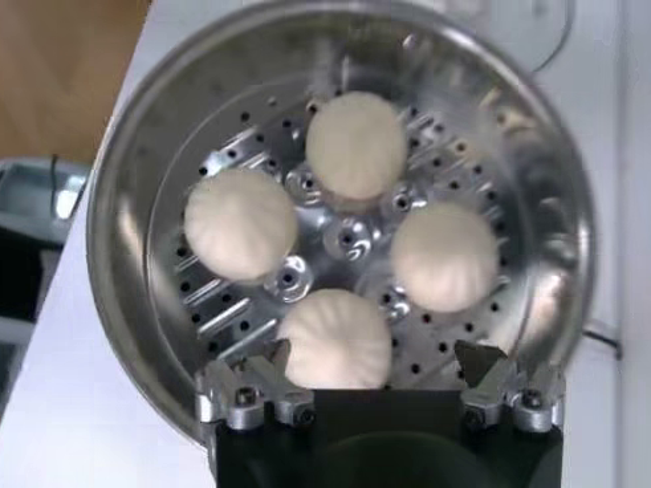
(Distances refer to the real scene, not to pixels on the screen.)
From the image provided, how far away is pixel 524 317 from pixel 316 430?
0.211 metres

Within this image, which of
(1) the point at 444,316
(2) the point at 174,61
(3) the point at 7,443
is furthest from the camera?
(3) the point at 7,443

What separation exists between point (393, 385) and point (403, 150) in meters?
0.165

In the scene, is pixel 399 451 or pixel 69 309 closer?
pixel 399 451

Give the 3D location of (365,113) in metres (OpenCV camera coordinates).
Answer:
(0.028, -0.089, 0.296)

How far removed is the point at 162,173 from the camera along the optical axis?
321 mm

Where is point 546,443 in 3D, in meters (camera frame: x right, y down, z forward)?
(0.072, 0.065, 0.135)

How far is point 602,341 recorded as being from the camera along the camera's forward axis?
1.454ft

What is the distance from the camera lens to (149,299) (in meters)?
0.293

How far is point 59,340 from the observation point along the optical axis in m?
0.443

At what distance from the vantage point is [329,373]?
0.809ft

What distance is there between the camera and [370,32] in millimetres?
309

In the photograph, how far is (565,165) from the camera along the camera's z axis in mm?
256

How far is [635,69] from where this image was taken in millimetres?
519

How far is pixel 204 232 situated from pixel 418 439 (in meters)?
0.190

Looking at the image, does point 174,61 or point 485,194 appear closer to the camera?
point 174,61

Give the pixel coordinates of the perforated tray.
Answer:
(349,244)

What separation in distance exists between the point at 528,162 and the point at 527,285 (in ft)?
0.287
